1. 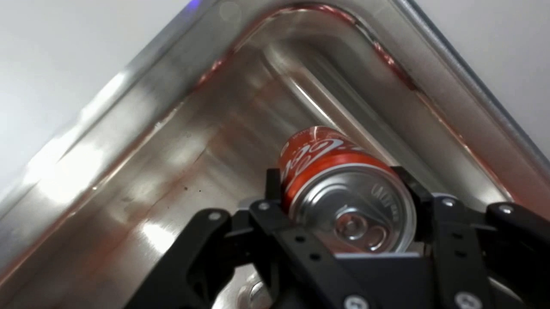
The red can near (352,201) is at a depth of 13.9 cm.
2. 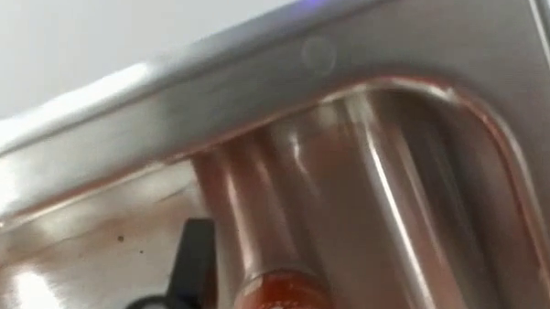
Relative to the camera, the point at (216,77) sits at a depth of 23.5 cm.
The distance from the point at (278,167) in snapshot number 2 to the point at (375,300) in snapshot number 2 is 8.8 cm.
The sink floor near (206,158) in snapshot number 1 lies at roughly 29.1 cm from the camera.
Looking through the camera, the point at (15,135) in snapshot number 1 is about 17.6 cm away.
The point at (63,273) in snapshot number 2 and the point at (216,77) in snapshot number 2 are 17.8 cm apart.
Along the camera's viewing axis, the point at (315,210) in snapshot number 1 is 14.0 cm out.
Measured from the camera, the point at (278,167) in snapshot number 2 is 34.5 cm away.
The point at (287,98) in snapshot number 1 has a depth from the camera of 28.8 cm.
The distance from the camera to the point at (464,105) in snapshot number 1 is 20.1 cm.
